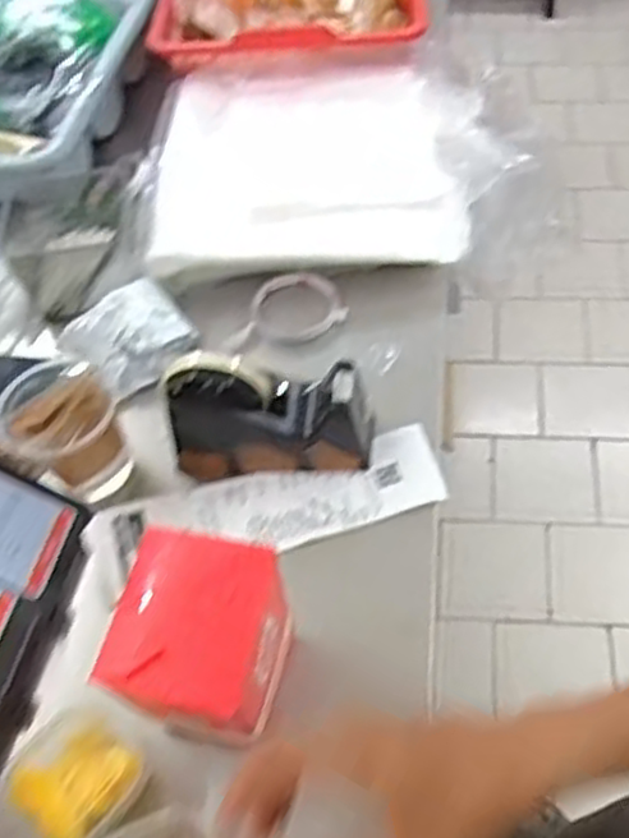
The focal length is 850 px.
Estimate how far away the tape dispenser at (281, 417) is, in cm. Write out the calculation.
Opposite edges: (168, 422), (368, 405)
Physical span ≈ 16.2 cm
Apparent span = √((368 − 168)² + (422 − 405)²) = 201 px
Distance = focal length × physical span ÷ apparent span = 850 × 16.2 ÷ 201 = 68.5 cm
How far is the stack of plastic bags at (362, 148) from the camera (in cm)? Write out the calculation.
Opposite edges: (156, 165), (534, 155)
Physical span ≈ 39.4 cm
Apparent span = √((534 − 156)² + (165 − 155)²) = 378 px
Distance = focal length × physical span ÷ apparent span = 850 × 39.4 ÷ 378 = 88.6 cm
